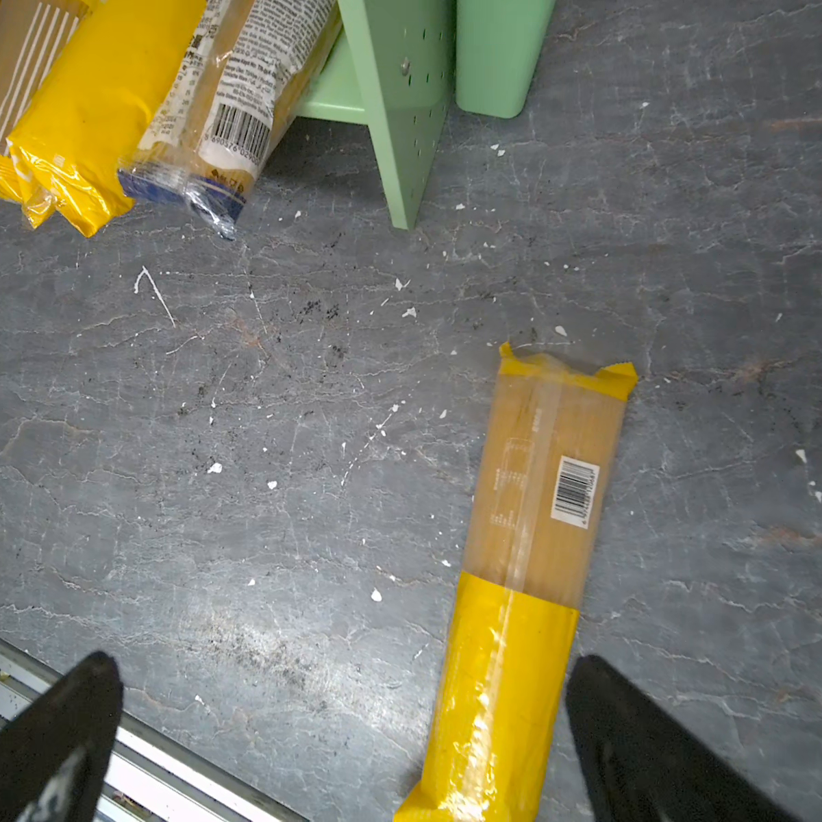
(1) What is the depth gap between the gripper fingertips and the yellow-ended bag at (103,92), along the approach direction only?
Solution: Around 9.3 in to go.
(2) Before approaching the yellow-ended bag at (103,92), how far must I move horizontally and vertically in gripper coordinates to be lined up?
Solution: The gripper should go 5.5 in to the left and 4.8 in up.
